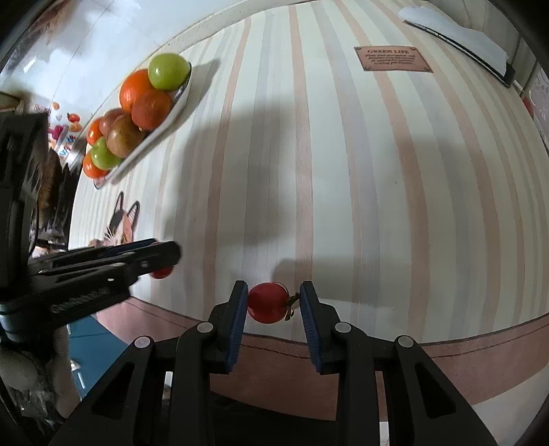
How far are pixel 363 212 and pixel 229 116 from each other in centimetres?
16.1

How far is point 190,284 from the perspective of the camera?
0.180 m

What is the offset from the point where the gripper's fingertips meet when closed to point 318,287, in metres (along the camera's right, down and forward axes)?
(0.029, 0.000, 0.006)

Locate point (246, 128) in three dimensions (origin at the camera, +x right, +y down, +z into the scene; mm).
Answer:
(-25, -98, 180)

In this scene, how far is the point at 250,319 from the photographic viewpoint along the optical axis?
0.151 metres

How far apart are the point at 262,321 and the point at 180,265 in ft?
0.360

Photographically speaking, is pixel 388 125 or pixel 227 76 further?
pixel 227 76

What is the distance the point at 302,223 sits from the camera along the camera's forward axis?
14.6 cm

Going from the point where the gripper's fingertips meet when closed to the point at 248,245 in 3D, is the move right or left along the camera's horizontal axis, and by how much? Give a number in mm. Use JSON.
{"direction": "left", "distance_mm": 19}

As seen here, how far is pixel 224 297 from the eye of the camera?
16.3 cm

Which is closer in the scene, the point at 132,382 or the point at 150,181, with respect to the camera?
the point at 132,382

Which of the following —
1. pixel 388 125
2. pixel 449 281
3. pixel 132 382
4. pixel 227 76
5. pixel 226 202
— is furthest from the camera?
pixel 227 76

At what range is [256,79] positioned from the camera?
18.8 centimetres

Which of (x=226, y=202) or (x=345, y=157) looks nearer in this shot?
(x=345, y=157)

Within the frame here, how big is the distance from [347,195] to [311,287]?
2.68 inches

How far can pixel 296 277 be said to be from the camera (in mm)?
142

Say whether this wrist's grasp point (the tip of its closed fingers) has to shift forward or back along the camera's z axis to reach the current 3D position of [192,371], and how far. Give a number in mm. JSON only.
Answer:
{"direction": "back", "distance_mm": 78}

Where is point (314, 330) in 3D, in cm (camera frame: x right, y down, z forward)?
(1.6, 3.8, 7.6)

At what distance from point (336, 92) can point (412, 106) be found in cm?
6.7

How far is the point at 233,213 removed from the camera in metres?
0.170

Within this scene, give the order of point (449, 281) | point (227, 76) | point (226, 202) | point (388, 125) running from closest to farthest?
point (449, 281), point (388, 125), point (226, 202), point (227, 76)

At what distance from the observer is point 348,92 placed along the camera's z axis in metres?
0.145

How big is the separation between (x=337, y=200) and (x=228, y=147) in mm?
113

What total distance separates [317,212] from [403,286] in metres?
0.077

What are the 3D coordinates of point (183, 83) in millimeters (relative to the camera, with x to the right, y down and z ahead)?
(-114, -190, 203)

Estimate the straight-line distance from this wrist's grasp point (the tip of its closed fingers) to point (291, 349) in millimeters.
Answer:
48

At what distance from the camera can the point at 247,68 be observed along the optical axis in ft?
0.649
